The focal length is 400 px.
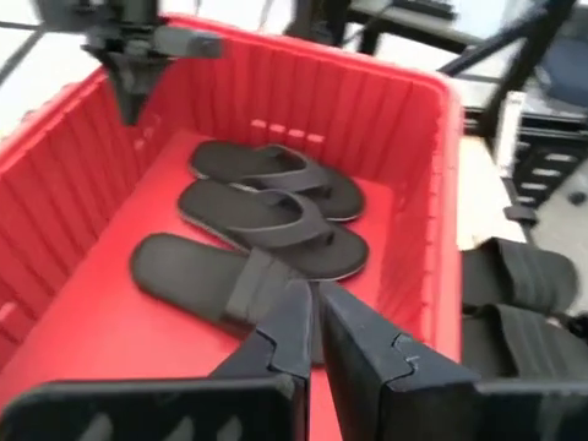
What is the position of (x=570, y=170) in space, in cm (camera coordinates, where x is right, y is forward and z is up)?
(58.2, 85.3, 10.4)

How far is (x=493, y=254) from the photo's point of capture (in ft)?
1.878

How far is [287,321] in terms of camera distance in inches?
3.11

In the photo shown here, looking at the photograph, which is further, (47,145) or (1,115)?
(1,115)

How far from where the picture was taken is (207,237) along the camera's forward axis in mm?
498

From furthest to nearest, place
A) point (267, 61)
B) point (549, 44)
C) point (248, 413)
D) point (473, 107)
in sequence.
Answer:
point (473, 107) > point (549, 44) > point (267, 61) > point (248, 413)

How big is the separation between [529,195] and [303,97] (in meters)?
0.670

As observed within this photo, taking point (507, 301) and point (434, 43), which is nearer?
point (507, 301)

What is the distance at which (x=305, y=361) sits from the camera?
0.063 m

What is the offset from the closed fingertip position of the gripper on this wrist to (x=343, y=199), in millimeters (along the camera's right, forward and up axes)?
(59, 414, 48)

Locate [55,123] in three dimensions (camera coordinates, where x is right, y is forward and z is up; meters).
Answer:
(-0.229, 0.372, 0.094)

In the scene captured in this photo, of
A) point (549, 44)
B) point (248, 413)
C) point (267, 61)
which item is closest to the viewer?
point (248, 413)

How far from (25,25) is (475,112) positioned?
111.10 inches

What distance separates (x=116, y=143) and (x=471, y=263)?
499mm

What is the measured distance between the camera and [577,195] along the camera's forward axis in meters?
1.965

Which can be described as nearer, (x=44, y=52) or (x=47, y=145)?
(x=47, y=145)

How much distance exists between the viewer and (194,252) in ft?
1.506

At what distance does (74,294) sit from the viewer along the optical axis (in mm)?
434

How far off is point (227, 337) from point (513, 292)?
0.375 meters

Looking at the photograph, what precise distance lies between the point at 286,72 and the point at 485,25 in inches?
28.67

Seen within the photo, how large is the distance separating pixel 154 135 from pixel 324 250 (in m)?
0.283

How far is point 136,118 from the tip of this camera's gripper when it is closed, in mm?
347

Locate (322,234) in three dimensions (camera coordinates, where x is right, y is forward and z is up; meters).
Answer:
(0.034, 0.477, -0.017)

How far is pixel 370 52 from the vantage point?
150.9 centimetres

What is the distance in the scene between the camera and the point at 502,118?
2.434 ft

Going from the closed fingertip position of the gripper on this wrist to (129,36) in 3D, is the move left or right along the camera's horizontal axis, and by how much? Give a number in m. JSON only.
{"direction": "left", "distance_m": 0.148}

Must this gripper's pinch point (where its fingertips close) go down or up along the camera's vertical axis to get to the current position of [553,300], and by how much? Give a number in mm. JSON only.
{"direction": "down", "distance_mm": 85}
